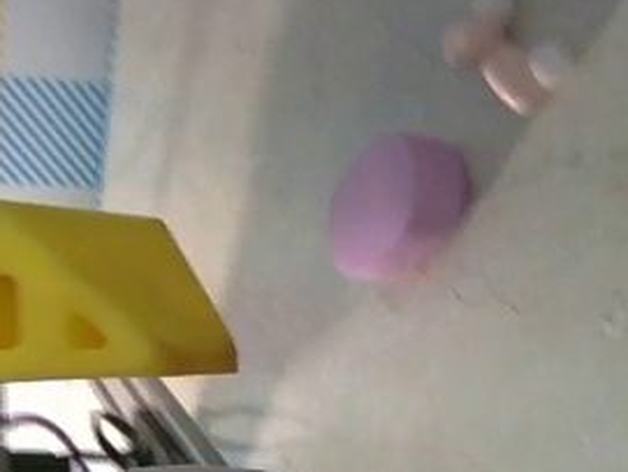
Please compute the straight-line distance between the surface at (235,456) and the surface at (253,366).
~2.1 inches.
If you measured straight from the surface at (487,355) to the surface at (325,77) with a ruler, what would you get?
~6.2 inches.
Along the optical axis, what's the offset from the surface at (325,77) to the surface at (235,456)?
~2.5 inches.
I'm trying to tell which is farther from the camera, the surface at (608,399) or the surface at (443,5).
The surface at (443,5).
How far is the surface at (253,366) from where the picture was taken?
~18.0 inches.
